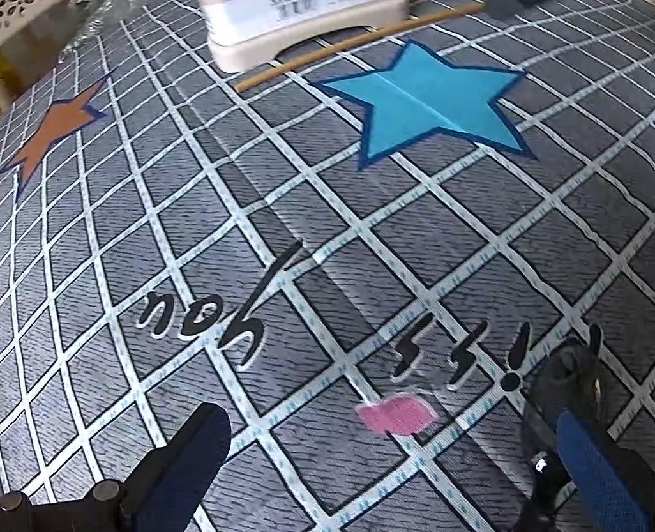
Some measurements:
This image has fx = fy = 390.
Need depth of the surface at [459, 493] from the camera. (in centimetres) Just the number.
10.7
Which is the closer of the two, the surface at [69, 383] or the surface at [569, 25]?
surface at [69, 383]
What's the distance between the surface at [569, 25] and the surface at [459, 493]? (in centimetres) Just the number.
35.9
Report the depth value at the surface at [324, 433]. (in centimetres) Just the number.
12.7
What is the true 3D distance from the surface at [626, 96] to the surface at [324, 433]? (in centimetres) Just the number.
27.3
